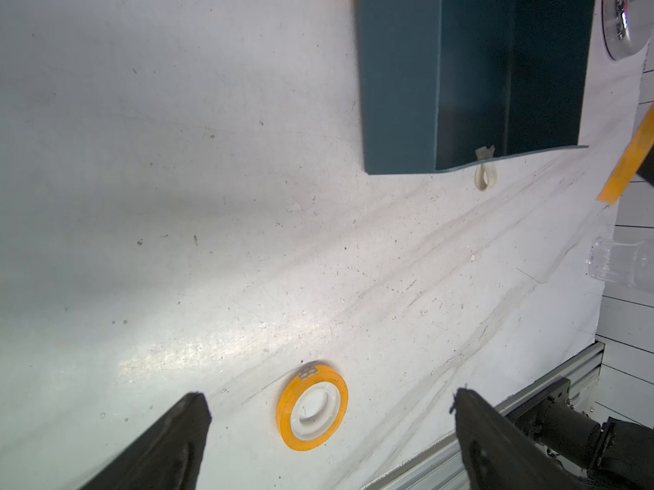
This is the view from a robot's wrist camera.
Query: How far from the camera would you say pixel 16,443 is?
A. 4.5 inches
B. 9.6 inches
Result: A. 4.5 inches
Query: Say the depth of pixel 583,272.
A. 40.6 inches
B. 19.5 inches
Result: B. 19.5 inches
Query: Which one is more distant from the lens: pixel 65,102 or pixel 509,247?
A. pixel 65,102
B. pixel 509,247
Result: B. pixel 509,247
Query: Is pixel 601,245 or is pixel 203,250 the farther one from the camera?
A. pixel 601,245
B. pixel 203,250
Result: A. pixel 601,245
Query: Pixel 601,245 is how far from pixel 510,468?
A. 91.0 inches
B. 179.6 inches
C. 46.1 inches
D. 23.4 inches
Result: D. 23.4 inches
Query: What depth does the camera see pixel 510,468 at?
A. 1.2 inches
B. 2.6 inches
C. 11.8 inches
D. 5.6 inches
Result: B. 2.6 inches
